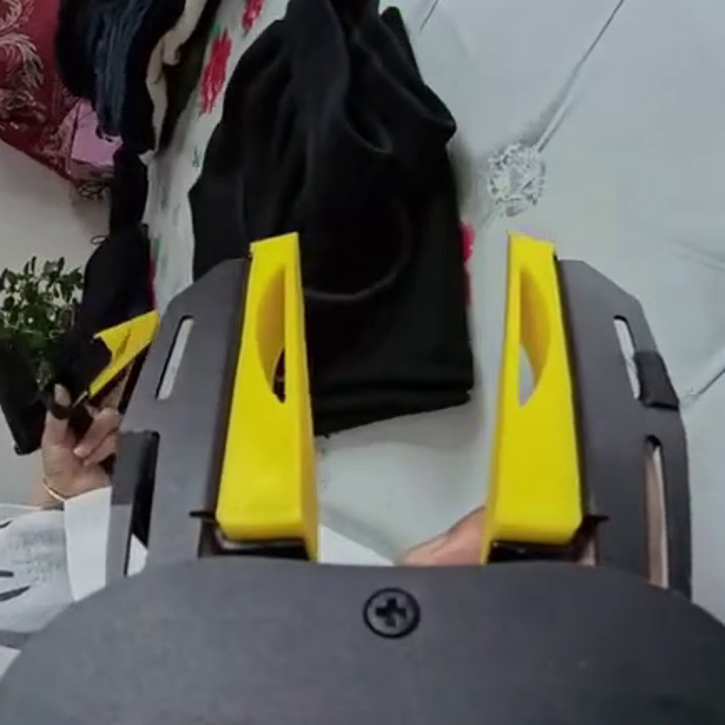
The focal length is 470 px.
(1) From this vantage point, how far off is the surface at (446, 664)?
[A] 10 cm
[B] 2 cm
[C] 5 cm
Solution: [C]
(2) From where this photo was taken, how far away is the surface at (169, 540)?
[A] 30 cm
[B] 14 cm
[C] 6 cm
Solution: [C]
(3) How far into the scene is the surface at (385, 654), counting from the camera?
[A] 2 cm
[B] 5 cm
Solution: [B]
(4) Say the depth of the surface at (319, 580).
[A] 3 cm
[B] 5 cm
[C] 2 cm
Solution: [B]
